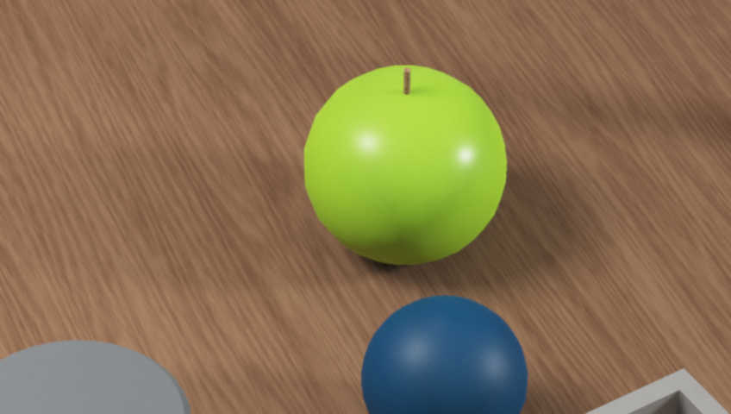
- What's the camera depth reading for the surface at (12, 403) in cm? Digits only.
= 75.3
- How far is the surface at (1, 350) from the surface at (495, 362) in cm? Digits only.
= 18.1
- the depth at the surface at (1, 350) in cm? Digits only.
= 91.7
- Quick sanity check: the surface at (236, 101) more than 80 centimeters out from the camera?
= yes
